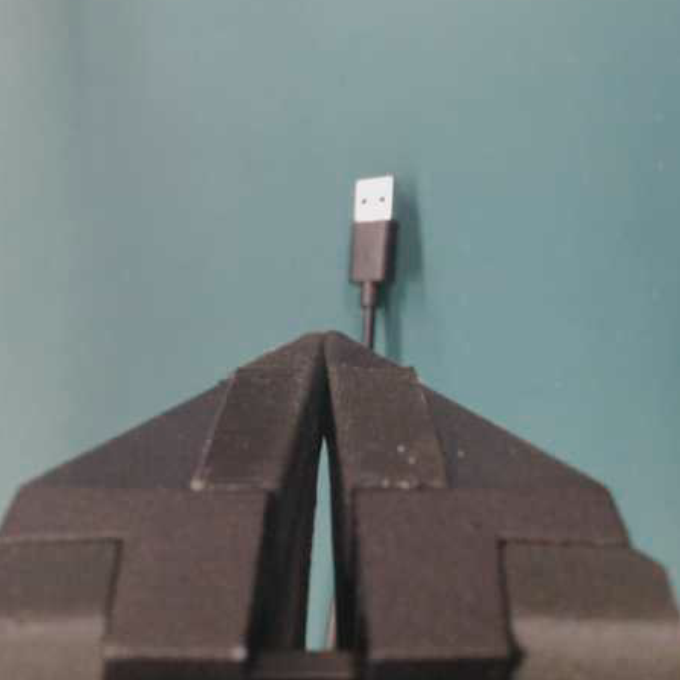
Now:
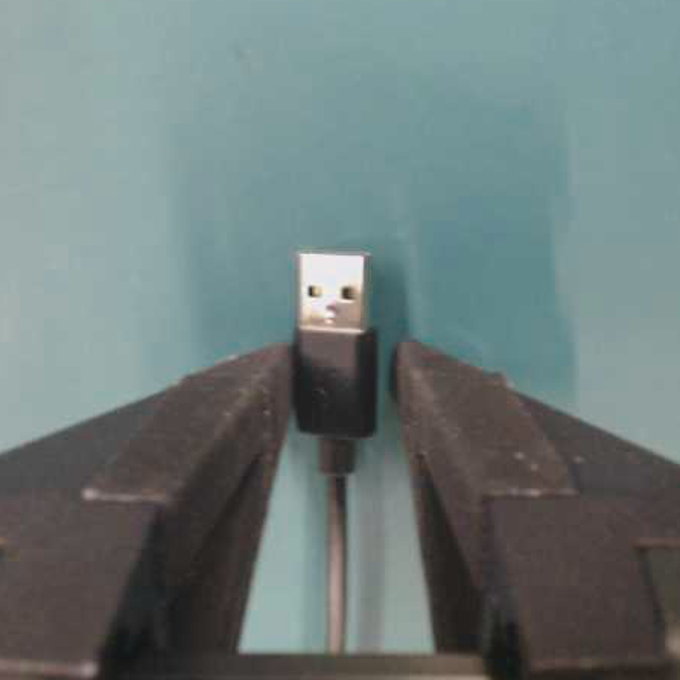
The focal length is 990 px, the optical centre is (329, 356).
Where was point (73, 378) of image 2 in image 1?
[147, 289]
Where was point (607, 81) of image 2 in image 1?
[437, 138]
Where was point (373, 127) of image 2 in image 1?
[315, 158]
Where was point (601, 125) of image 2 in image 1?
[435, 159]
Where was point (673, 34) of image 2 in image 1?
[469, 116]
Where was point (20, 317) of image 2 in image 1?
[122, 254]
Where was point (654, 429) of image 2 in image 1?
[480, 328]
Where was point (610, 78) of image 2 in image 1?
[438, 136]
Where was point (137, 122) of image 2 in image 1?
[194, 155]
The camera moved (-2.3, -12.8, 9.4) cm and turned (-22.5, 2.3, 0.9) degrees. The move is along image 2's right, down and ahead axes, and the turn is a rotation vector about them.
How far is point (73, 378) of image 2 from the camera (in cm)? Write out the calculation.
Match in image 1: (147, 289)
Lens distortion: small
Corrected for the turn = (147, 289) rotated by (22.5, -2.3, -0.9) degrees = (77, -134)
Disparity in y = -134 - 378 = -512 px
Pixels from centre = -134 - 356 = -490 px
Depth = (focal length * move down - pixels from centre * move ahead) / disparity = (990 * (-12.8) - (-490) * 9.4) / (-512) = (-12672 - (-4606)) / (-512) = -8066 / (-512) = 15.8 cm
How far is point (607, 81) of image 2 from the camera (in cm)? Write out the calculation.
Match in image 1: (437, 138)
Lens distortion: small
Corrected for the turn = (437, 138) rotated by (22.5, -2.3, -0.9) degrees = (406, -335)
Disparity in y = -335 - 81 = -416 px
Pixels from centre = -335 - 356 = -691 px
Depth = (focal length * move down - pixels from centre * move ahead) / disparity = (990 * (-12.8) - (-691) * 9.4) / (-416) = (-12672 - (-6495.4)) / (-416) = -6176.6 / (-416) = 14.8 cm
